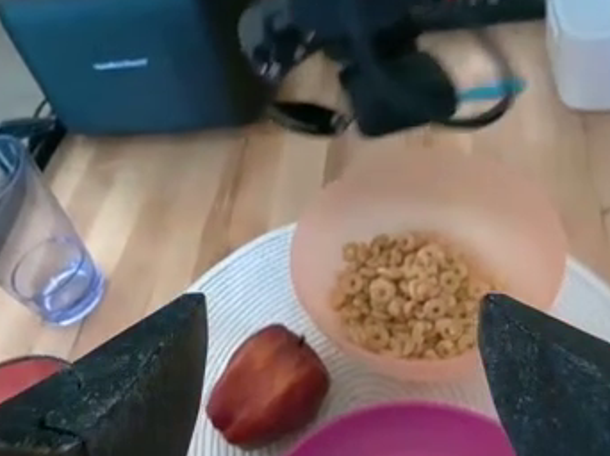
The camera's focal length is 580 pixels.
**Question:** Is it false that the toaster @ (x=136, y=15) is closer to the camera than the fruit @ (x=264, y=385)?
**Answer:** Yes.

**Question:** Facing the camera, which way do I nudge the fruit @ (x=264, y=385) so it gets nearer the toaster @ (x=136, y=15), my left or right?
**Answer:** Right.

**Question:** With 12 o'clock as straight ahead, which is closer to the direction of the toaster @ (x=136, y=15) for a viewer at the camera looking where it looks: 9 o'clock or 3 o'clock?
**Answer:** 9 o'clock.

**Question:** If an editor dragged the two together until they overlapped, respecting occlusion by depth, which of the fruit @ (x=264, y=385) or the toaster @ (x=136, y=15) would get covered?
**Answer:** The toaster.

